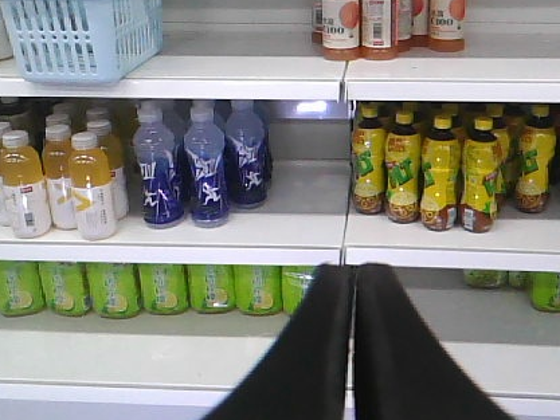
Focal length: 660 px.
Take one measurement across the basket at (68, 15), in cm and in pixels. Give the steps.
Physical size ≈ 25.4 cm
Opposite edges: (3, 14), (162, 17)
Apparent size = √((162 − 3)² + (17 − 14)²) = 159 px
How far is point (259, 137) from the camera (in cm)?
125.0
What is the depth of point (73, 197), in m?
1.133
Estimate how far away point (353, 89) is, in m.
1.021
